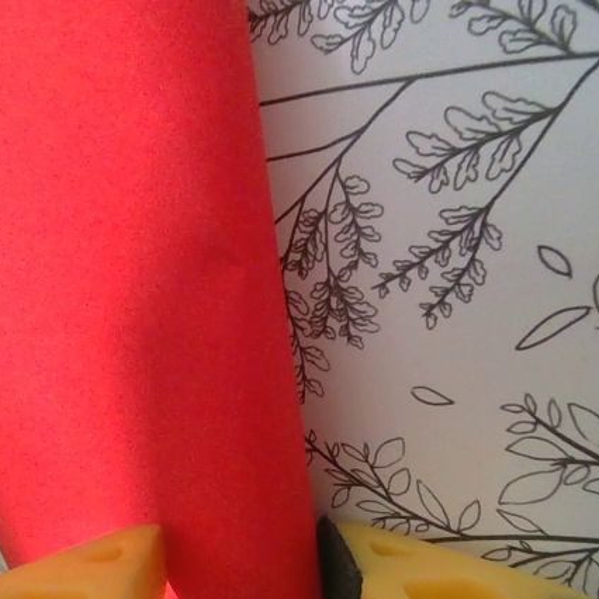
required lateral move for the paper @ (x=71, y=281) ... left
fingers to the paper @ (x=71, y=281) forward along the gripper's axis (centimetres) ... 1.9
